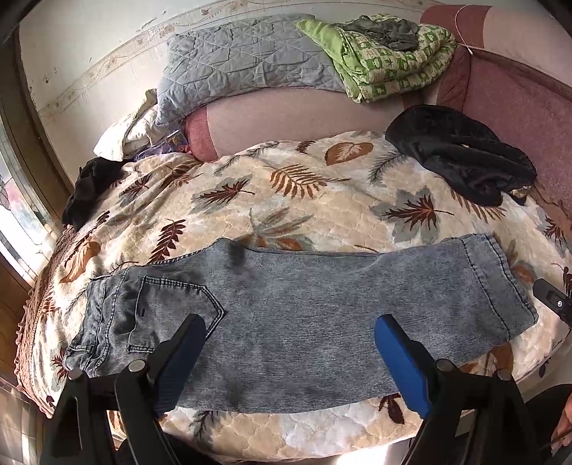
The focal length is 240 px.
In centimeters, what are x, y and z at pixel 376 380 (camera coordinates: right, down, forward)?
(8.7, 13.9, 18.3)

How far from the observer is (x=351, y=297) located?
0.258 m

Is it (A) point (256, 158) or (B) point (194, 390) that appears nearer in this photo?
(B) point (194, 390)

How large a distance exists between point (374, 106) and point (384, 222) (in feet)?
1.551

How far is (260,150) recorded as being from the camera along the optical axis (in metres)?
0.648

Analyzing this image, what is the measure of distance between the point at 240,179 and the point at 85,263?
42.5 centimetres

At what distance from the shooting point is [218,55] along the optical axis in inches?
22.34

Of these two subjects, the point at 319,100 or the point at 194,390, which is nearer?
the point at 194,390

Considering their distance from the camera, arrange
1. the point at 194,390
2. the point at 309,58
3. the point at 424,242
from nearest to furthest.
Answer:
the point at 194,390, the point at 424,242, the point at 309,58

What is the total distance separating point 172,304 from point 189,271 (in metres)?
0.067

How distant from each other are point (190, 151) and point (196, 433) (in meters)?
0.785

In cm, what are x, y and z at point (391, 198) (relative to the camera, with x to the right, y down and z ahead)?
(19.1, -6.6, 40.2)

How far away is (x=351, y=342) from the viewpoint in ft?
0.729

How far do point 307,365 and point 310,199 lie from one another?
29.7 centimetres

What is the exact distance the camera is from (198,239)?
409mm

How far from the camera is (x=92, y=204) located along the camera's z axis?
24.23 inches

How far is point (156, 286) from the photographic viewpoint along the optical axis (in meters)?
0.292

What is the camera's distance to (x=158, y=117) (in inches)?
24.55

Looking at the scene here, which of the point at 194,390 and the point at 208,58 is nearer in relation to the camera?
the point at 194,390

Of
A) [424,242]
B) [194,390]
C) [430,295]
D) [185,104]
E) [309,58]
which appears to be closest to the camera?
[194,390]

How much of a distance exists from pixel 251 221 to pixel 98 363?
0.341 m

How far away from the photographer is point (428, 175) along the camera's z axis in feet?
1.383

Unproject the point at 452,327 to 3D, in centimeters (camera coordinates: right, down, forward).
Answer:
(17.9, 9.8, 19.4)
